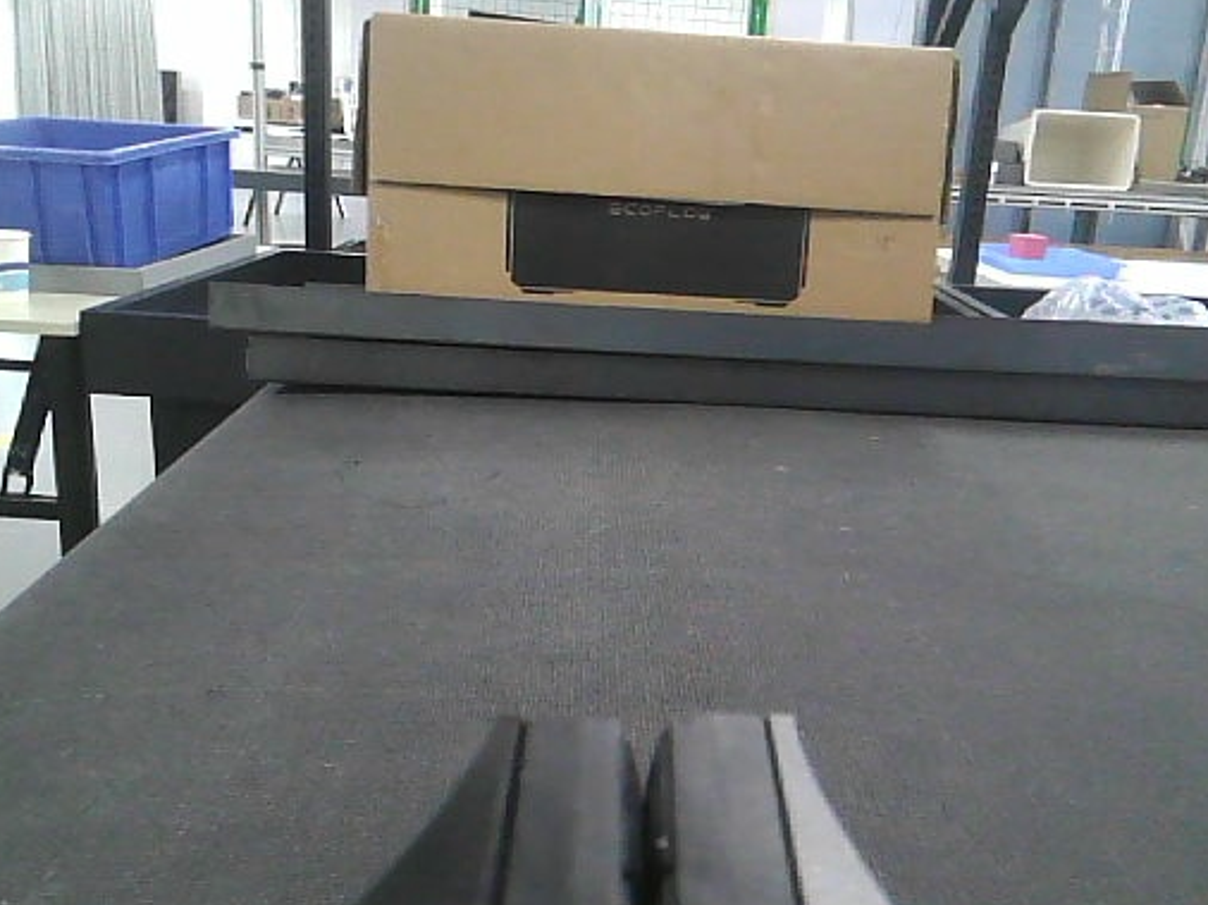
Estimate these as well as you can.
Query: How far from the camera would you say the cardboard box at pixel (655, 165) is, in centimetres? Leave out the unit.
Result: 91.8
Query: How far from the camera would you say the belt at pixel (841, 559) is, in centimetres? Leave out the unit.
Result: 63.9
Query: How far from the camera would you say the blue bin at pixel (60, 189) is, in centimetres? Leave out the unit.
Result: 143.5
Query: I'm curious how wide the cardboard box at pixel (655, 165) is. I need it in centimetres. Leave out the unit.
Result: 20.7
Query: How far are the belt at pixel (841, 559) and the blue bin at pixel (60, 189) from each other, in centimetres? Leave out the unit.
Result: 118.8
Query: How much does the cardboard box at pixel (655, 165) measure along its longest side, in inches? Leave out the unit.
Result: 17.8
